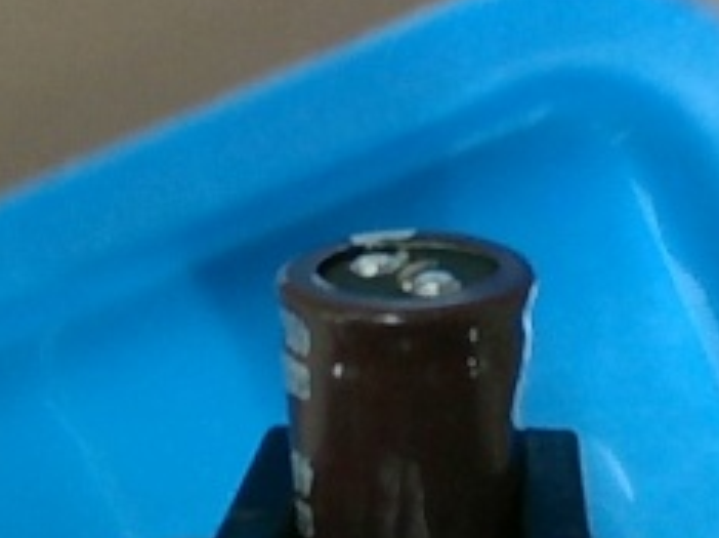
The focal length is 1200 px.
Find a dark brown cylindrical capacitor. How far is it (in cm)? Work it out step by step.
Position in the image: (404, 324)
Endpoints: (299, 521), (517, 521)
Span in pixels = 517 - 299 = 218 px
True span ~ 2.5 cm
Depth = focal length * true span / span in pixels = 1200 * 2.5 / 218 = 13.8 cm
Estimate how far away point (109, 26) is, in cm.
19.5
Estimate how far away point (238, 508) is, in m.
0.14
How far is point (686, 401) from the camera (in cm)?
20.0
